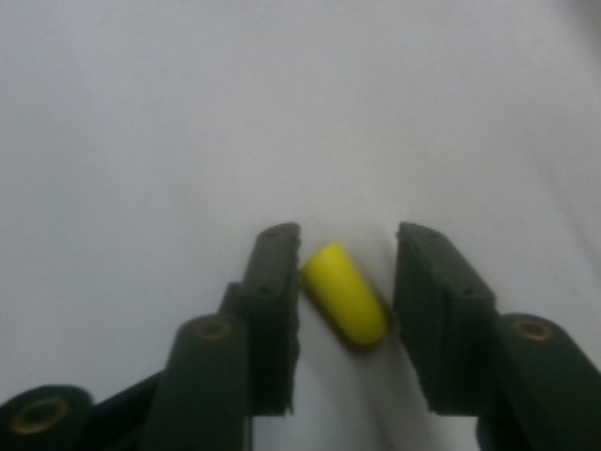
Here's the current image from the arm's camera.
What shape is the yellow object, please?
Cylindrical, with a rounded end.
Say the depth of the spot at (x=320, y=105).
13.0 centimeters or so.
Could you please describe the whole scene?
A small yellow object lies on a plain white or light grey surface that looks like cloth or paper. The two dark jaws of a gripper are positioned on either side of it, and nothing else stands out in view.
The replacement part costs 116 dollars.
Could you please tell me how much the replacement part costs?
The replacement part costs 116 dollars.
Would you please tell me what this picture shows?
It shows a dark two-jawed gripper around a small yellow object on a pale surface.
